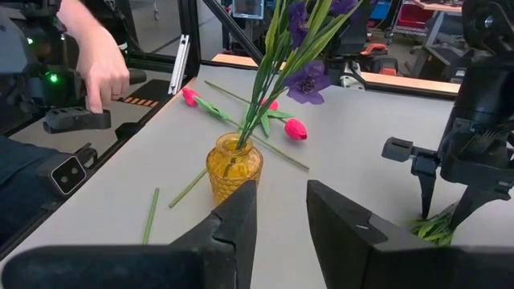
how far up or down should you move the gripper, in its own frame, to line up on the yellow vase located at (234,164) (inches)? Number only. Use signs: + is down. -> 3.0
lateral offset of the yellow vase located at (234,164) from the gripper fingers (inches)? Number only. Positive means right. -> -1.5
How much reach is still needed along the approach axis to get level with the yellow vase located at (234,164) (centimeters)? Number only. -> 19.0
